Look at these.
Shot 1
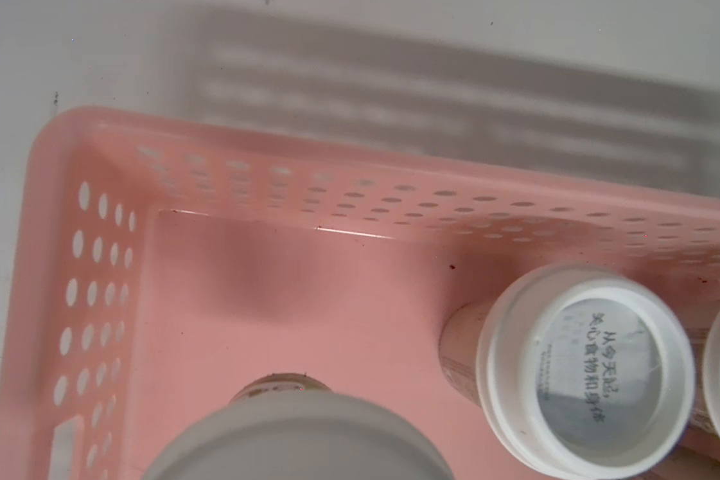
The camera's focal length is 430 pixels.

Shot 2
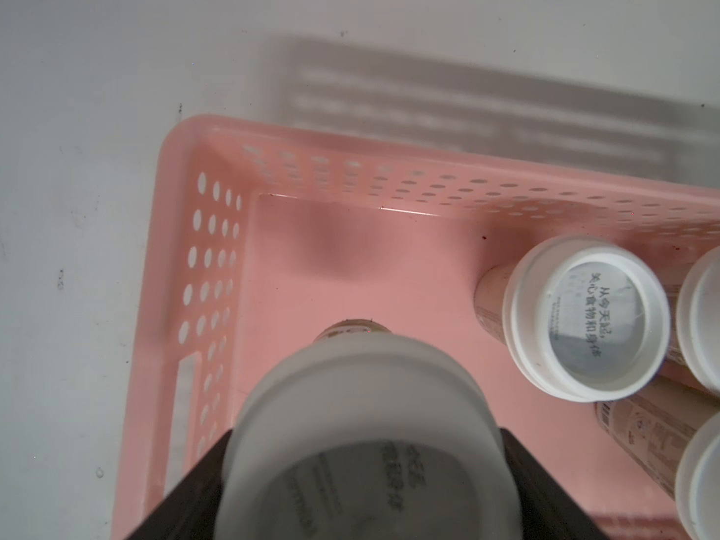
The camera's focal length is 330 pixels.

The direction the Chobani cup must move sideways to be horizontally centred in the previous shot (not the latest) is left.
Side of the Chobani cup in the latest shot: right.
